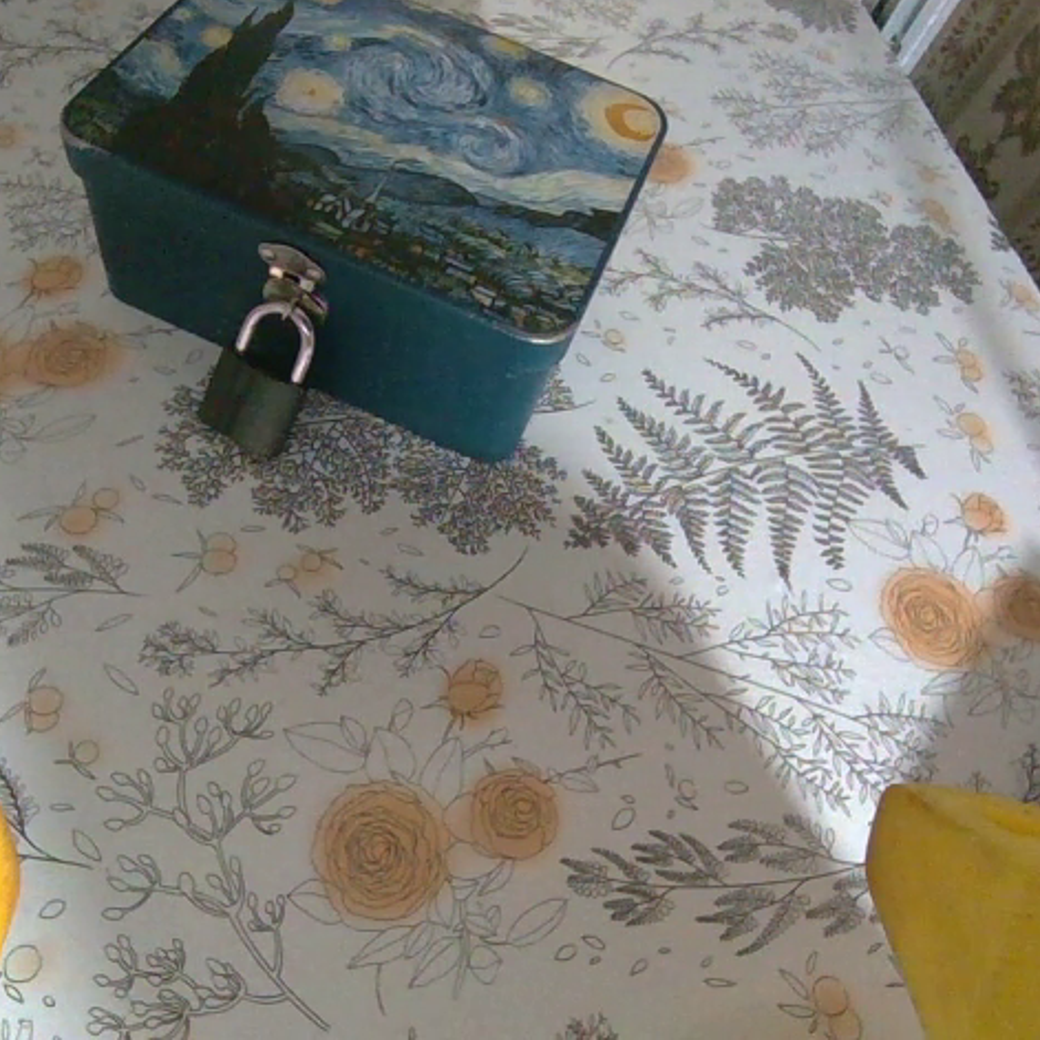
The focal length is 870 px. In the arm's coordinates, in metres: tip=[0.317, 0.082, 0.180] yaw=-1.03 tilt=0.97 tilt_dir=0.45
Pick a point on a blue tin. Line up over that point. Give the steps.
Blue tin: pixel (453, 168)
Where the gripper would land: (362, 944)
Error right in the image ≈ 0.020 m
Error up in the image ≈ 0.219 m
Image right, in the arm's axes = (cos(yaw), sin(yaw)) = (cos(-1.03), sin(-1.03)) = (0.515, -0.857)
Image up, in the arm's axes = (-sin(yaw), cos(yaw)) = (0.857, 0.515)
Move = error right × image right + error up × image up = 0.020 × (0.515, -0.857) + 0.219 × (0.857, 0.515) = (0.198, 0.096) m
New position = tip + move = (0.317, 0.082) + (0.198, 0.096) = (0.515, 0.178) m
Length of the move = √(0.198² + 0.096²) = 0.220 m
Already lined up (within 0.02 m)? 0.220 ≥ 0.02, so no
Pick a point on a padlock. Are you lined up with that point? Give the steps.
Padlock: pixel (252, 405)
Where the gripper would land: (362, 944)
Error right in the image ≈ -0.041 m
Error up in the image ≈ 0.161 m
Image right, in the arm's axes = (cos(yaw), sin(yaw)) = (cos(-1.03), sin(-1.03)) = (0.515, -0.857)
Image up, in the arm's axes = (-sin(yaw), cos(yaw)) = (0.857, 0.515)
Move = error right × image right + error up × image up = -0.041 × (0.515, -0.857) + 0.161 × (0.857, 0.515) = (0.117, 0.118) m
New position = tip + move = (0.317, 0.082) + (0.117, 0.118) = (0.434, 0.200) m
Length of the move = √(0.117² + 0.118²) = 0.166 m
Lined up (within 0.02 m)? 0.166 ≥ 0.02, so no
